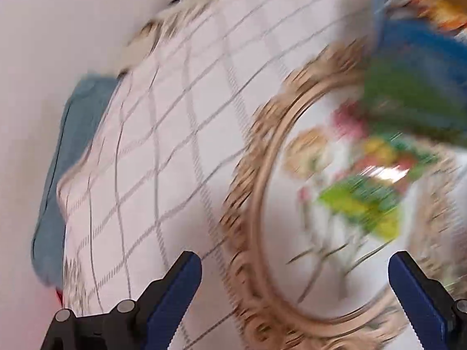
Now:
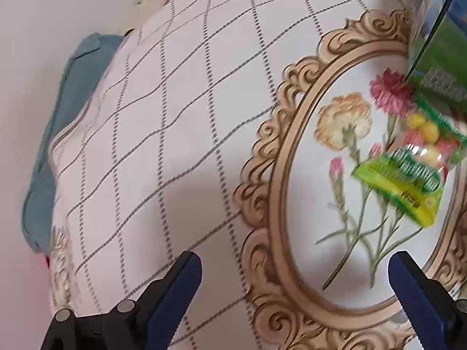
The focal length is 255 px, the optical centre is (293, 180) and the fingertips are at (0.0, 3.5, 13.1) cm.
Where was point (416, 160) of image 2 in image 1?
[371, 183]
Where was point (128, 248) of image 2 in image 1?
[134, 276]
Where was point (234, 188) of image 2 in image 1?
[219, 219]
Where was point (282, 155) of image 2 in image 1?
[257, 188]
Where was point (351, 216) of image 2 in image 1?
[318, 237]
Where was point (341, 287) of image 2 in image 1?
[315, 299]
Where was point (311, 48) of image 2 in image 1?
[278, 88]
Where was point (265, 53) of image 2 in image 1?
[239, 96]
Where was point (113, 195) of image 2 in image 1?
[118, 229]
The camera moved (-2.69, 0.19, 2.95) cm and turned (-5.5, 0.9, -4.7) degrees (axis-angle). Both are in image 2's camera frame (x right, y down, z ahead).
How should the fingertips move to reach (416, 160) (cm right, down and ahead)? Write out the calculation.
Match in image 1: (371, 183)
Lens distortion: too large to triangulate
Estimated depth ≈ 17.3 cm
Right of the camera ≈ 9.1 cm
Down from the camera ≈ -1.5 cm
From the fingertips = (right, down, depth) − fingertips = (9.1, -1.5, 17.3) − (0.0, 3.5, 13.1) = (9.1, -5.0, 4.2) cm
Would the fingertips close on that exact spot? no
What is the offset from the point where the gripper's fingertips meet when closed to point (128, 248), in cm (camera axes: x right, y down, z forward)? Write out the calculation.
Match in image 1: (134, 276)
Lens distortion: too large to triangulate
Estimated depth ≈ 19.0 cm
Right of the camera ≈ -15.0 cm
Down from the camera ≈ 6.2 cm
From the fingertips = (right, down, depth) − fingertips = (-15.0, 6.2, 19.0) − (0.0, 3.5, 13.1) = (-15.0, 2.7, 5.9) cm
Would the fingertips close on that exact spot? no
